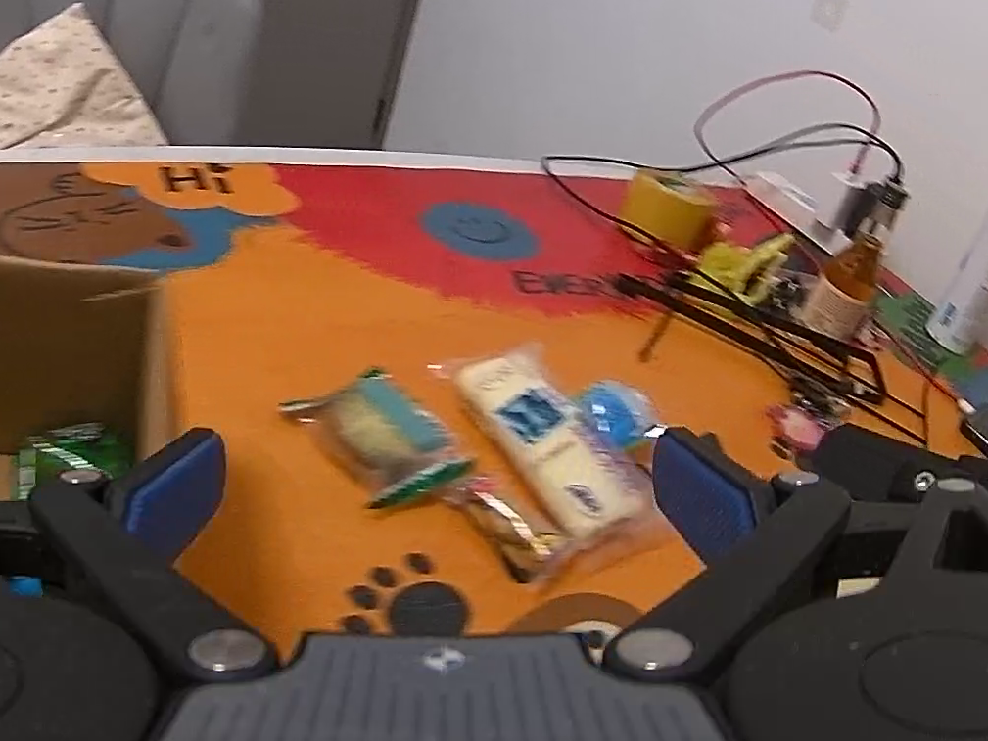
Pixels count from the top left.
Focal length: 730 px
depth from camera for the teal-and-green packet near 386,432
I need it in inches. About 12.9 inches.
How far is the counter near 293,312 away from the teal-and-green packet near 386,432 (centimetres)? About 12.6 centimetres.
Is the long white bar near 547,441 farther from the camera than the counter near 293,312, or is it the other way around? The counter.
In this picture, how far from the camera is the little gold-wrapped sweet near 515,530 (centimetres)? About 30.4 centimetres.
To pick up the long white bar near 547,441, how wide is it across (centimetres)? About 4.0 centimetres.
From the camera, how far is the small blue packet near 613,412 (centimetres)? About 37.5 centimetres.
